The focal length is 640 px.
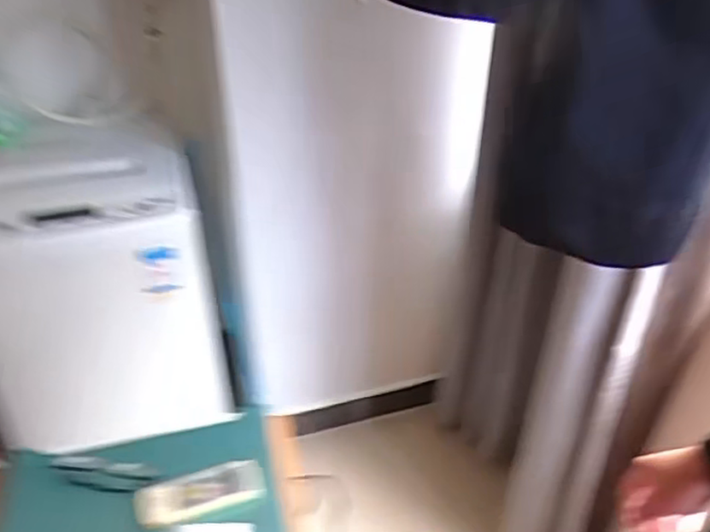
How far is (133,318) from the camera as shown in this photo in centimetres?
152.7

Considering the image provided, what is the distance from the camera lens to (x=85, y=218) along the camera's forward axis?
1.320 meters

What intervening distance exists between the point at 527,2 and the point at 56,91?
1.543m

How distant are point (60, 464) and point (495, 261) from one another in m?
1.313

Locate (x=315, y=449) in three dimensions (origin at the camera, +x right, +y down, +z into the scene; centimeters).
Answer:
(-11.5, 54.9, 190.8)

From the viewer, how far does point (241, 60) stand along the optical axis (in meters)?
1.449

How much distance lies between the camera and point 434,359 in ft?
6.623

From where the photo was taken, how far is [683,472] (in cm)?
65.3

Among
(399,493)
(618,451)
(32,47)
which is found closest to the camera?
(618,451)

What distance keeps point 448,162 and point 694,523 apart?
1.048 meters

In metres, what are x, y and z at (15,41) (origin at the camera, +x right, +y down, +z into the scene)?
(-0.824, -0.548, 1.606)

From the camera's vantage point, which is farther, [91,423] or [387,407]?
[387,407]

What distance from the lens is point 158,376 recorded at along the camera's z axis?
1.698m

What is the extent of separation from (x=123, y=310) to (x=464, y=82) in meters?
0.922

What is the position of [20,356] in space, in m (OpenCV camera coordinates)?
(-0.772, 0.210, 1.519)

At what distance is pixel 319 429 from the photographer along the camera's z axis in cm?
194.4

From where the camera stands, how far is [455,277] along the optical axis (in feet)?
6.194

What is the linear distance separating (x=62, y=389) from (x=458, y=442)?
1.152 metres

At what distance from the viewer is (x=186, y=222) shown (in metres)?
1.431

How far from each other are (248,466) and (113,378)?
899 mm

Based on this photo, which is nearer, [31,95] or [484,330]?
[31,95]

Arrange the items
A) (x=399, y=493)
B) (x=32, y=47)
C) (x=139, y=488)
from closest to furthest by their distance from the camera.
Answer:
(x=139, y=488) < (x=32, y=47) < (x=399, y=493)
